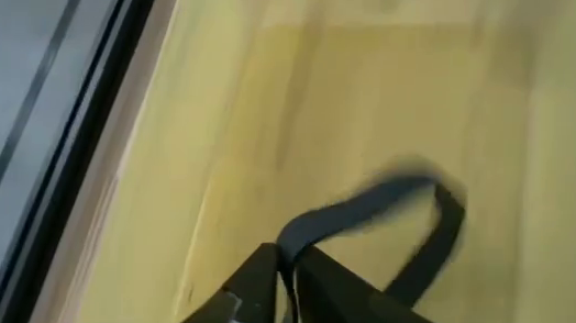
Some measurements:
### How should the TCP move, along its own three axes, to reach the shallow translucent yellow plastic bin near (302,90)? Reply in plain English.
To get to the shallow translucent yellow plastic bin: 16 mm to the right, 44 mm up and 132 mm forward.

